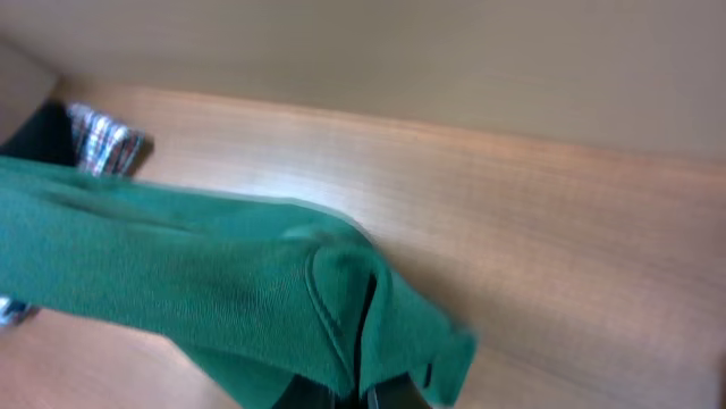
Which is nearer to the camera, would you say: the surface at 233,116 or the surface at 424,265?
the surface at 424,265
The surface at 472,80 to the surface at 650,377, how far?
12.0 inches
Is the surface at 636,57 at a shallower depth than the surface at 472,80?
yes
How do the surface at 182,189 and the surface at 650,377 compare, which is closer to the camera?
the surface at 650,377
how far apart the surface at 424,265 and the surface at 233,116
15.3 inches
Quick one: depth of the surface at 490,122?
16.4 inches
